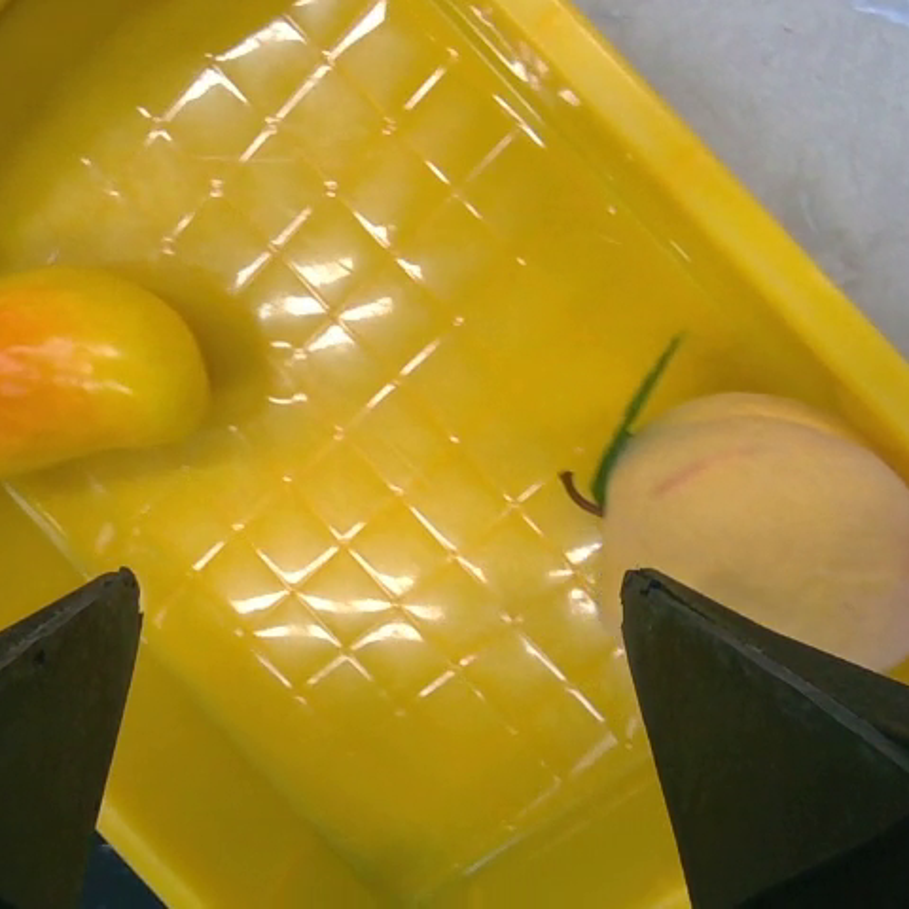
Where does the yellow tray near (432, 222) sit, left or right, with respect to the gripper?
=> Right, no doubt.
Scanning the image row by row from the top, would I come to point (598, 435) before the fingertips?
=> Yes.
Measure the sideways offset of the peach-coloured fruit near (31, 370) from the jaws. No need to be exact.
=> Maybe 10 centimeters left.
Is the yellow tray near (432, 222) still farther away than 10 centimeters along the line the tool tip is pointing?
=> Yes
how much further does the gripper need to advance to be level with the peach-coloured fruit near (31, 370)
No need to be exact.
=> The peach-coloured fruit near (31, 370) is 9 centimeters ahead.
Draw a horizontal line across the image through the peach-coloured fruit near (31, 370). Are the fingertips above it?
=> No.
